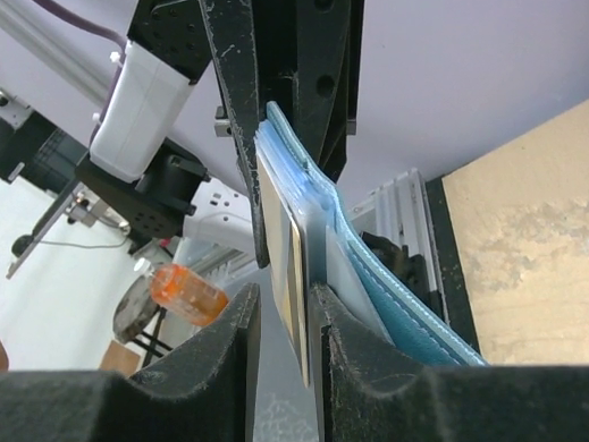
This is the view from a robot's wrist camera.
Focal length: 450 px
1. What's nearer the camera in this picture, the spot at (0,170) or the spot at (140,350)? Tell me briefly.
The spot at (0,170), I think.
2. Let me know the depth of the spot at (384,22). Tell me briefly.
Somewhere near 23.7 in.
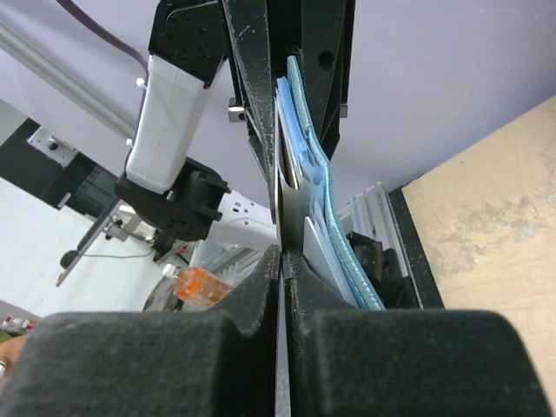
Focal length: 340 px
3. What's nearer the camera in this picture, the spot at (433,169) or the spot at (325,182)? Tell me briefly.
The spot at (325,182), I think.
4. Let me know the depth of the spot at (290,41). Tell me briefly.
Somewhere near 6.6 in.
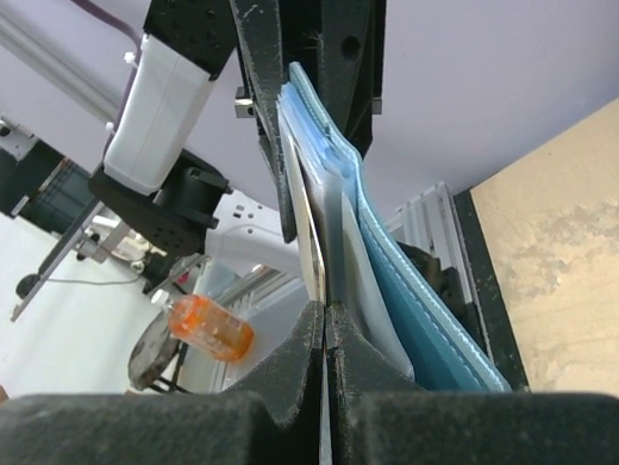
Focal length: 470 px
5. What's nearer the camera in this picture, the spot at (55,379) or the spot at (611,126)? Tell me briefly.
The spot at (611,126), I think.
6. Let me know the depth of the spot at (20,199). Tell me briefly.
Somewhere near 44.6 in.
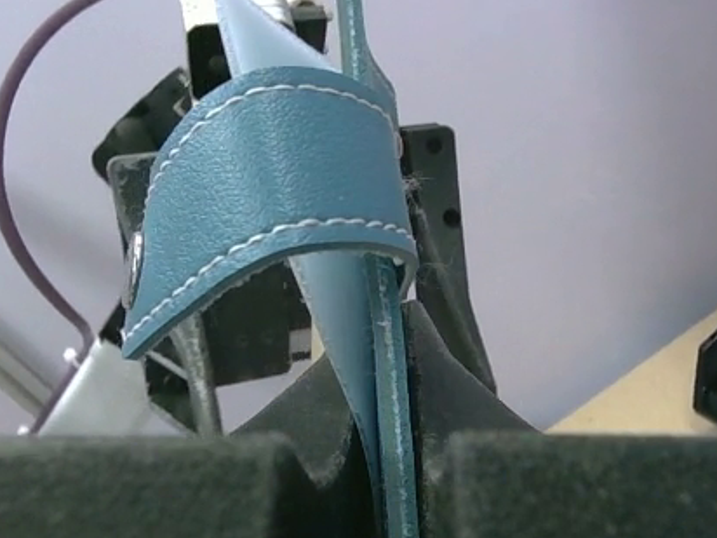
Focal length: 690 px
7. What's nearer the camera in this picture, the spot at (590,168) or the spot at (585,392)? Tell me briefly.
The spot at (590,168), I think.
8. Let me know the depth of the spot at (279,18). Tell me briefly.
Somewhere near 10.3 in.
